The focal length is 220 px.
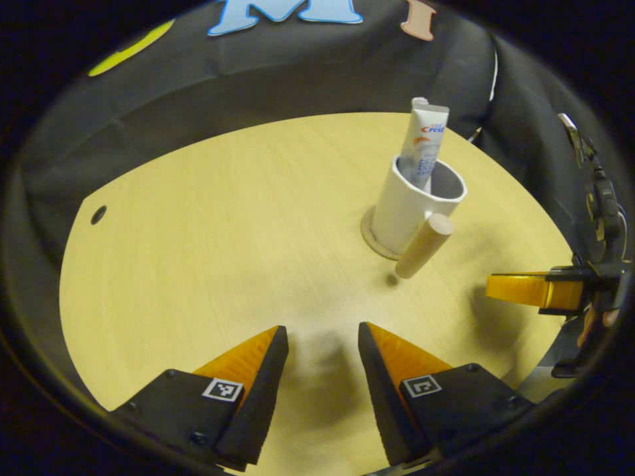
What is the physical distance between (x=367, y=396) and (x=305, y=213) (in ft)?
0.952

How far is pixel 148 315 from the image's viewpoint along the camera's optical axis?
203mm

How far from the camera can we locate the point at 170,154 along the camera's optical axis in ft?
1.501

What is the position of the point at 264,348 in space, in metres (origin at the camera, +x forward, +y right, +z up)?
(0.111, -0.033, -0.078)

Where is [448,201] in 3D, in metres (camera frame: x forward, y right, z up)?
(0.172, 0.126, 0.041)

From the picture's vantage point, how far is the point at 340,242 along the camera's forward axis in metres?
0.285

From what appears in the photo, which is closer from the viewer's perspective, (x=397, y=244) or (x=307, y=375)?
(x=307, y=375)

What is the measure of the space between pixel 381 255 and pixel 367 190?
14.2 centimetres

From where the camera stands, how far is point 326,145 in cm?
44.0

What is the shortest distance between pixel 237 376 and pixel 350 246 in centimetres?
23.1

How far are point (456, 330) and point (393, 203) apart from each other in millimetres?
203

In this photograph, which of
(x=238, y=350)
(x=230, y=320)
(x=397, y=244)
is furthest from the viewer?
(x=397, y=244)

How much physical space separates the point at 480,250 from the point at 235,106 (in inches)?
27.39

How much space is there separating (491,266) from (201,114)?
30.77 inches

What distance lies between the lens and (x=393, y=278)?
0.828ft

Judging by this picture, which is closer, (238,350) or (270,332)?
(238,350)

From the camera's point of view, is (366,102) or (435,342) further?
(366,102)

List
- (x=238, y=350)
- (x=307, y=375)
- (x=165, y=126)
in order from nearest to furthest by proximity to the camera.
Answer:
(x=238, y=350) < (x=307, y=375) < (x=165, y=126)

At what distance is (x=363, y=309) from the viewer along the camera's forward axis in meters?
0.229

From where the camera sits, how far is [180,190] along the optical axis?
35.3 centimetres

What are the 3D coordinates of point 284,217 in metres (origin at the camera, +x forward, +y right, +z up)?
(0.304, -0.049, 0.034)

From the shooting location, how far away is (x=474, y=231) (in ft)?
0.971

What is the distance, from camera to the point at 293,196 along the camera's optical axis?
334 mm
